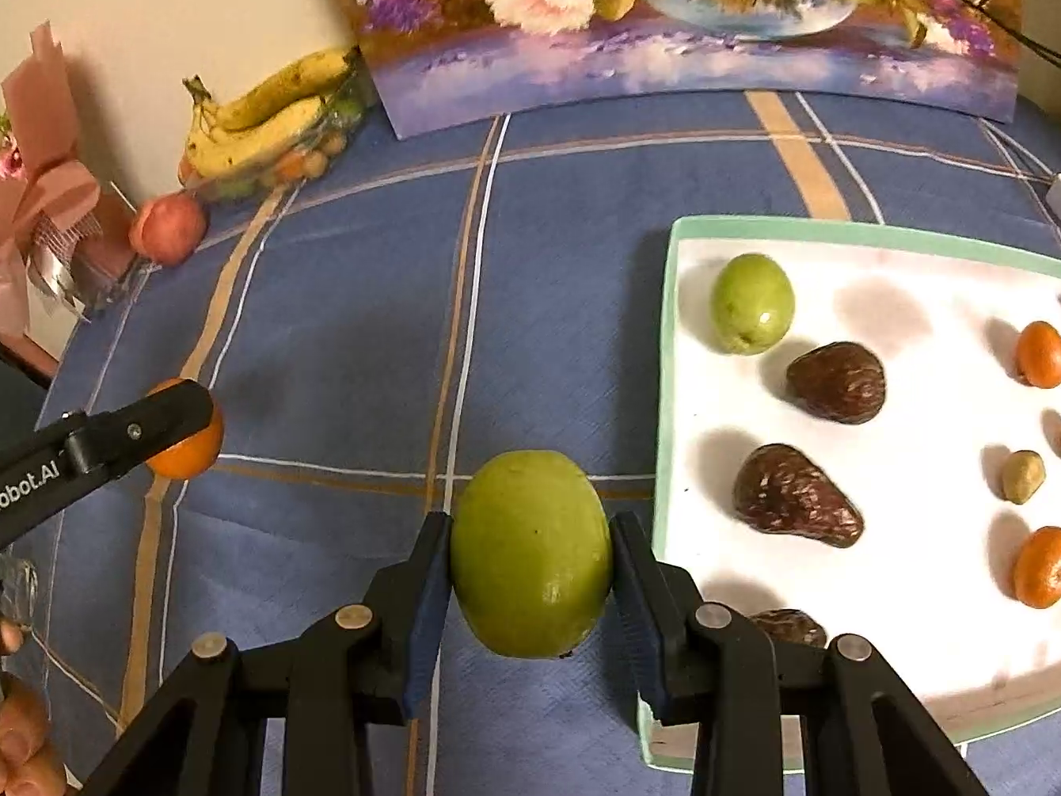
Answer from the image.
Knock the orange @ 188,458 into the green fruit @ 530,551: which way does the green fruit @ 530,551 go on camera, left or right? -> right
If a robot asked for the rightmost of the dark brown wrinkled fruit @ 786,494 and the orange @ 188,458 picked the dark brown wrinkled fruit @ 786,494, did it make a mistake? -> no
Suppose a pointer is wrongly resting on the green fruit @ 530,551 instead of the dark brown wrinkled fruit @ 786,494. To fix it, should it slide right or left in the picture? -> right
